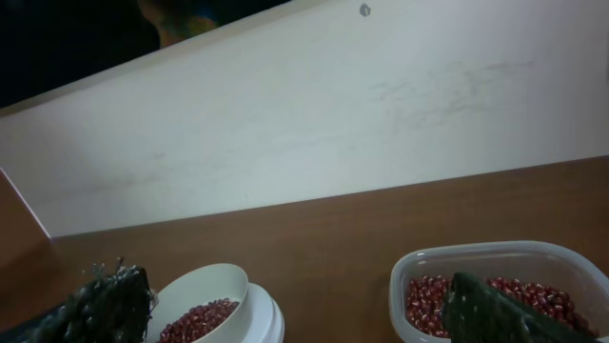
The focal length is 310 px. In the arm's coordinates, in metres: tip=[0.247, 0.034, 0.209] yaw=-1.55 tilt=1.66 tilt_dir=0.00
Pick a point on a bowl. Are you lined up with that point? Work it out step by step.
Bowl: pixel (206, 295)
Spot straight below the gripper: below the image
Error right in the image ~ -0.172 m
Error up in the image ~ 0.226 m
Image right, in the arm's axes = (cos(yaw), sin(yaw)) = (cos(-1.55), sin(-1.55)) = (0.021, -1.000)
Image up, in the arm's axes = (-sin(yaw), cos(yaw)) = (1.000, 0.021)
Move = error right * image right + error up * image up = -0.172 * (0.021, -1.000) + 0.226 * (1.000, 0.021) = (0.222, 0.177) m
New position = tip + move = (0.247, 0.034) + (0.222, 0.177) = (0.469, 0.211) m
Length of the move = sqrt(0.222**2 + 0.177**2) = 0.284 m
Lined up (within 0.02 m)? 0.284 >= 0.02, so no
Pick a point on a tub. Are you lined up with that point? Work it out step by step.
Tub: pixel (495, 267)
Spot straight below the gripper: below the image
Error right in the image ~ 0.144 m
Error up in the image ~ 0.172 m
Image right, in the arm's axes = (cos(yaw), sin(yaw)) = (cos(-1.55), sin(-1.55)) = (0.021, -1.000)
Image up, in the arm's axes = (-sin(yaw), cos(yaw)) = (1.000, 0.021)
Move = error right * image right + error up * image up = 0.144 * (0.021, -1.000) + 0.172 * (1.000, 0.021) = (0.175, -0.140) m
New position = tip + move = (0.247, 0.034) + (0.175, -0.140) = (0.422, -0.106) m
Length of the move = sqrt(0.175**2 + (-0.140)**2) = 0.224 m
Lined up (within 0.02 m)? 0.224 >= 0.02, so no
